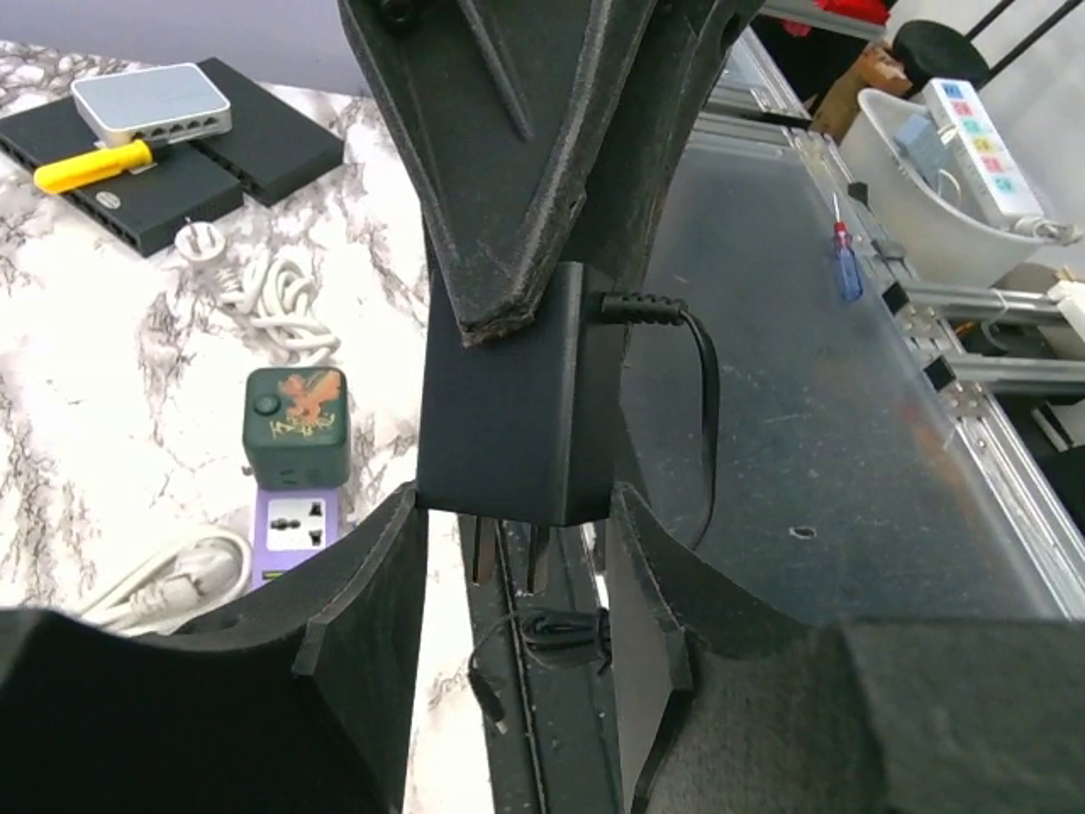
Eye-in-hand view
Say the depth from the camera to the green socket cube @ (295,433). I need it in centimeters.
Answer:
37.5
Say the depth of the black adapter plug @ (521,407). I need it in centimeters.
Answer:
12.3
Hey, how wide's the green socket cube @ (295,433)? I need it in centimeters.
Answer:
5.7
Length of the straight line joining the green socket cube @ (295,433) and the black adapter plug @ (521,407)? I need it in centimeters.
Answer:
28.7
